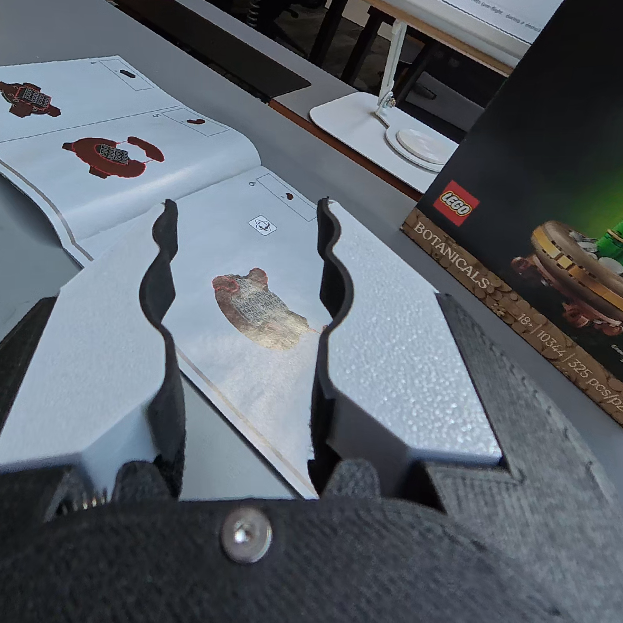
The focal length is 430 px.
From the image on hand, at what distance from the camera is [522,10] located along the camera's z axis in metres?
0.297

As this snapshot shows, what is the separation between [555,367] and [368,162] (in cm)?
22.8

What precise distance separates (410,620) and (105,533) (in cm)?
3.4

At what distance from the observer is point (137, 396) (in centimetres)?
7.1

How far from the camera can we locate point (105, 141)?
0.264m

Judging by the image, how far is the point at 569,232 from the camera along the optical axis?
0.274m

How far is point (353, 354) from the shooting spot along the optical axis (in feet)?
0.271

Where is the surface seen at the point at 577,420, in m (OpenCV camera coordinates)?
(0.155, 0.058, 0.296)

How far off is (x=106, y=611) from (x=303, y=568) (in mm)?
21

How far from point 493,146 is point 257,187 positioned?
16.1 centimetres

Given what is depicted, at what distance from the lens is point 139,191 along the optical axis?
0.243 meters

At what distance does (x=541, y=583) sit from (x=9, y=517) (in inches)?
2.58

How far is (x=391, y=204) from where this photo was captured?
0.372 meters

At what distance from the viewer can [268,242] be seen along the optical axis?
278 millimetres

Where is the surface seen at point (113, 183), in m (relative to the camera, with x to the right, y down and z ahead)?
(-0.121, -0.080, 0.236)

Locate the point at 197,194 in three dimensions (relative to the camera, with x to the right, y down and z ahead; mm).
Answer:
(-80, -85, 278)

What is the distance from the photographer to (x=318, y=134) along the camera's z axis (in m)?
0.410

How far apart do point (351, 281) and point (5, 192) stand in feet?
0.737
